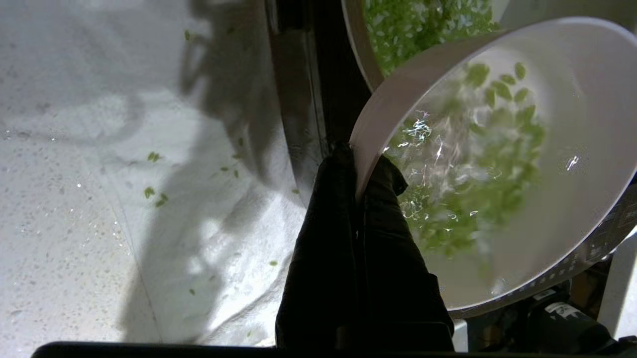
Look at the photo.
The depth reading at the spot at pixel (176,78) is 30.0cm.
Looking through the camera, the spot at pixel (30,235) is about 29.6cm away.
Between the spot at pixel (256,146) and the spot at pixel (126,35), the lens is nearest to the spot at pixel (126,35).
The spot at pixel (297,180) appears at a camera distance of 36.3cm.
